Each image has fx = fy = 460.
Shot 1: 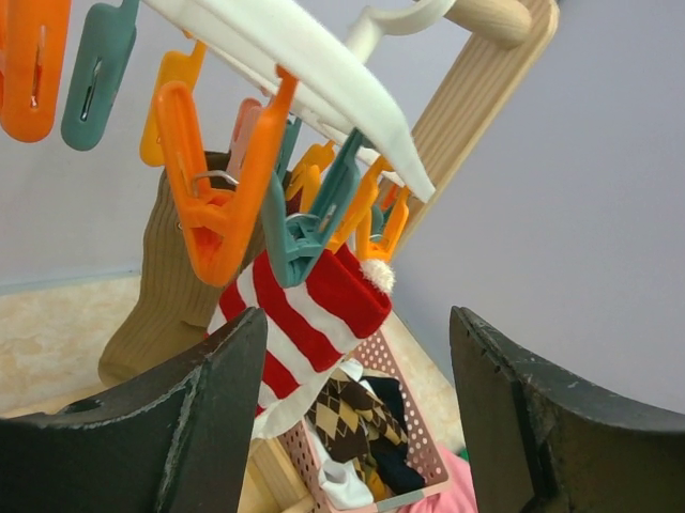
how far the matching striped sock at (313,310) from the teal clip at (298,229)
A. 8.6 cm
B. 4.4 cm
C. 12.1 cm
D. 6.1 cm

D

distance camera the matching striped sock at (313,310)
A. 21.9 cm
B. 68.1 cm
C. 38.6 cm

A

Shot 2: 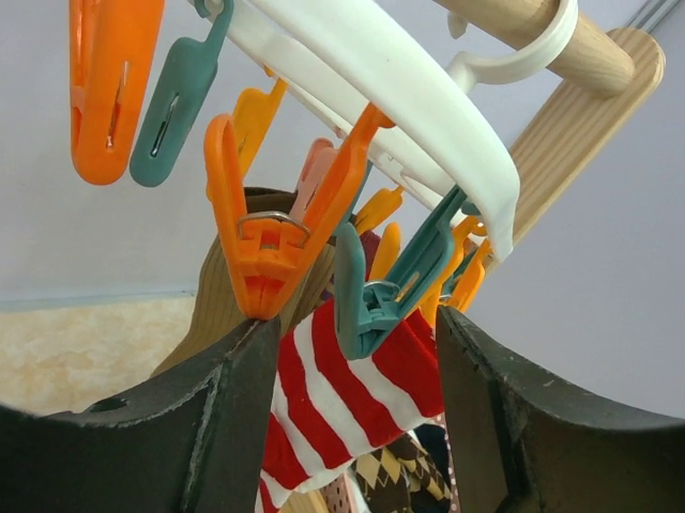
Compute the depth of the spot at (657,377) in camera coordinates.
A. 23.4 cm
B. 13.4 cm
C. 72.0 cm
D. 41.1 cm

C

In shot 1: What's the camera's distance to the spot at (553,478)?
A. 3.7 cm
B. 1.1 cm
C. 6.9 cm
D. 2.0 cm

C

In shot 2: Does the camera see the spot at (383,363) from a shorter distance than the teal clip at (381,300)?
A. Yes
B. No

B

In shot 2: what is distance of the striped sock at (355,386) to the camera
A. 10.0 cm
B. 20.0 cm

B

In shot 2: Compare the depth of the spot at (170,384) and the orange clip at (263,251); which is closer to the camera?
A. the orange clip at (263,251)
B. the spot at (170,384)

B

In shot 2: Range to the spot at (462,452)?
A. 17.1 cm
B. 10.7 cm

B

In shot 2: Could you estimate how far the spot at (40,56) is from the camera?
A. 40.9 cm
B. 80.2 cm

A

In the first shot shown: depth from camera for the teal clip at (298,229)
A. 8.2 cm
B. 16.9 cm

B

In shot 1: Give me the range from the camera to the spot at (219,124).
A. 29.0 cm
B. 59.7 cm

B

